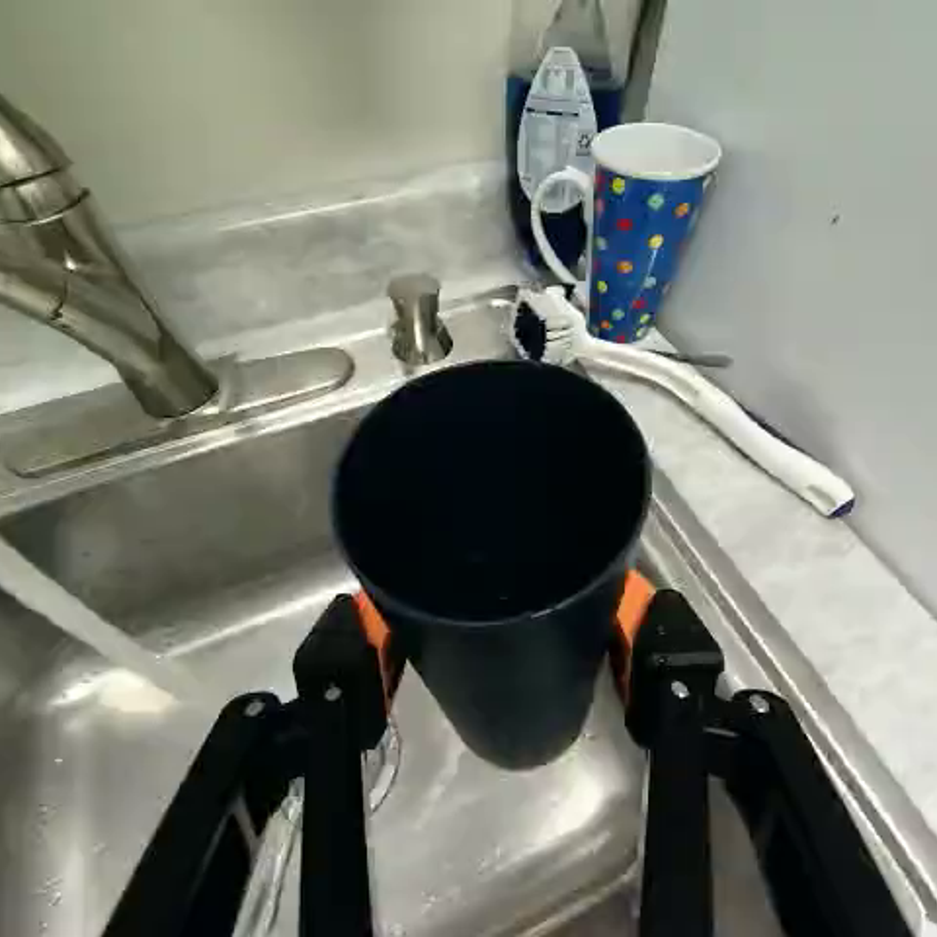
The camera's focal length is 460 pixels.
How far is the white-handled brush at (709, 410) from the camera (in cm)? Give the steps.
Physical size ≈ 27.4 cm
Endpoints: (516, 308), (849, 484)
Size in the image = √((849 − 516)² + (484 − 308)²) = 377 px
Distance from the camera = focal length × physical size / size in the image = 460 × 27.4 / 377 = 33.4 cm
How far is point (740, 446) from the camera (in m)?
0.347
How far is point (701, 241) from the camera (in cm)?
36.5
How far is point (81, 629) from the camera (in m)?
0.189
